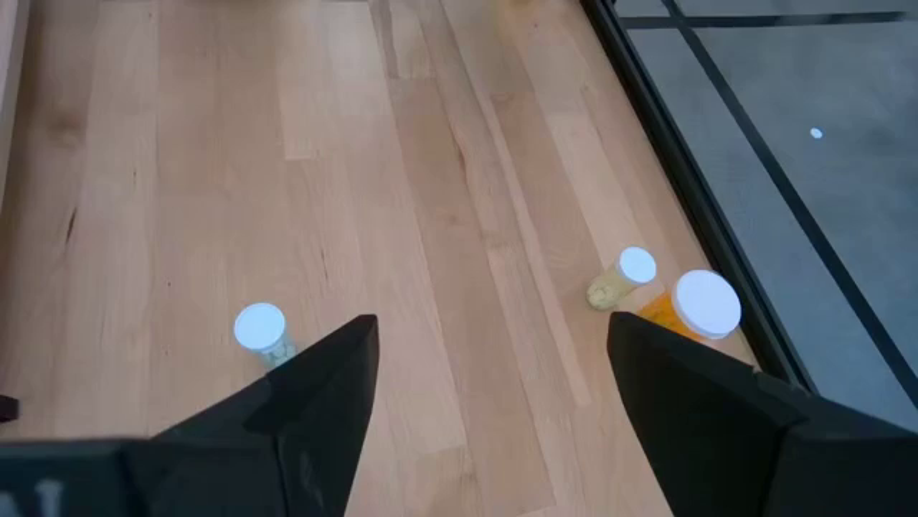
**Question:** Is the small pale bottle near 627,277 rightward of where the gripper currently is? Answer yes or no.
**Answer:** yes

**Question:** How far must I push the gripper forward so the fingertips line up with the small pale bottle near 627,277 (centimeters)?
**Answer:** 19.0

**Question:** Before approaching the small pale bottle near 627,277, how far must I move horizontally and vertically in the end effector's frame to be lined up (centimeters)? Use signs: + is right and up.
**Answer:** (10.2, -6.7)

